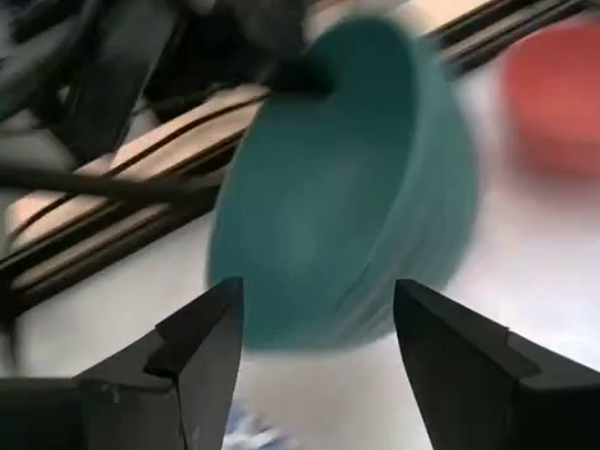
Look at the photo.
Straight-line distance, the spot at pixel (x=325, y=188) to the spot at pixel (x=463, y=276)? Report lengths in centimetres.
18.2
Camera-to-spot at pixel (x=102, y=331) range? Report lengths in centimetres.
40.7
Check whether the distance from the camera to the spot at pixel (x=516, y=33) is below 100 cm.
Yes
Which of the spot at pixel (x=463, y=276) and the spot at pixel (x=325, y=188) is at the greater distance from the camera?
spot at pixel (x=463, y=276)
Depth reading at the spot at pixel (x=30, y=188)? Report lengths in centimetres.
37.7
What is the distance between the camera and the spot at pixel (x=476, y=235)? Report lengths in centimetres.
39.0
